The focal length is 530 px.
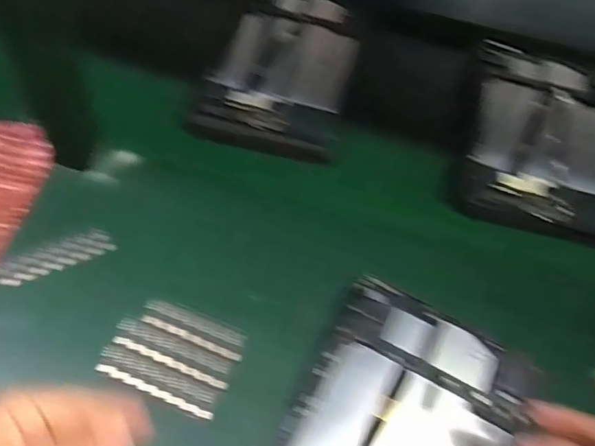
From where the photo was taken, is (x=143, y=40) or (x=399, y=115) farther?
(x=143, y=40)

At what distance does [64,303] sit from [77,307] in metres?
0.015

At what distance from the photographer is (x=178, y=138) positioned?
0.633 metres

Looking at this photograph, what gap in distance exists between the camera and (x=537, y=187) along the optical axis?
19.98 inches

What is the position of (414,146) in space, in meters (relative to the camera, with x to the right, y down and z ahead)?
(0.122, -0.080, 0.565)

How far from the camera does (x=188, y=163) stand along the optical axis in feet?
2.074

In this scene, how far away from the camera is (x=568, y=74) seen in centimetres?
62.7

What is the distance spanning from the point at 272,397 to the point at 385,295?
0.554 feet

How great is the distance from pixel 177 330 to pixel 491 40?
1.604 ft

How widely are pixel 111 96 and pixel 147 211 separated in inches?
5.81

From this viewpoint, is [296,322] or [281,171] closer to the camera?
[296,322]

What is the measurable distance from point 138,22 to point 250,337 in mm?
590

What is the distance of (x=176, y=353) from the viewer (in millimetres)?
416

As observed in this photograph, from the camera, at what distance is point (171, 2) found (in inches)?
34.12

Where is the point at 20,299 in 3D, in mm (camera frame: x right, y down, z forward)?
(-308, 85, 570)

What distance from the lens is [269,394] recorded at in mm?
526

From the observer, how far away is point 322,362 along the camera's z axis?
0.401 metres

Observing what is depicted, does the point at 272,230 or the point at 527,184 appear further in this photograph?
the point at 272,230

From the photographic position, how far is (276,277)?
1.914ft

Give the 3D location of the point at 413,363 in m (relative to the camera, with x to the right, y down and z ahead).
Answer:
(0.088, 0.108, 0.414)

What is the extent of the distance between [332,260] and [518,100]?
0.845 feet

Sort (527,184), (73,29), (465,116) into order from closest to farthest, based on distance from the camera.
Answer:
(527,184)
(465,116)
(73,29)

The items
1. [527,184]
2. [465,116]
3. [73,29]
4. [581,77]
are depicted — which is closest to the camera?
[527,184]
